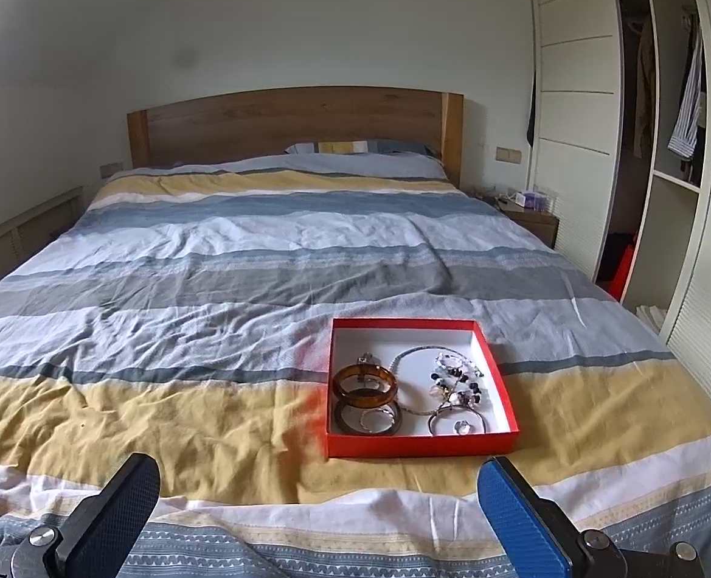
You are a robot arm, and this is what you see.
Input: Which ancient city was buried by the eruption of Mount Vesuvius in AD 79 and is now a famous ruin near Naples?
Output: Pompeii
Input: I need to know if the red tray at (416, 441) is closer than 8 inches to the camera. Answer yes or no.
Output: no
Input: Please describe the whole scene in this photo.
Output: A bedroom is seen from behind two gripper fingers, with a large bed covered in striped bedding and a wooden headboard against a pale wall. An open red box holding bangles and other jewellery sits near the foot of the bed. On the right, a wardrobe stands partly open with clothes hanging inside.
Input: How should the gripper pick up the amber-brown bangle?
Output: Gently, by its rim
Input: Please compare the spot at pixel (170, 66) and the bed at (213, 274) and say which is nearer to the camera.
Output: the bed at (213, 274)
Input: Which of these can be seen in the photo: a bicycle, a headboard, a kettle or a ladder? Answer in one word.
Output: Headboard
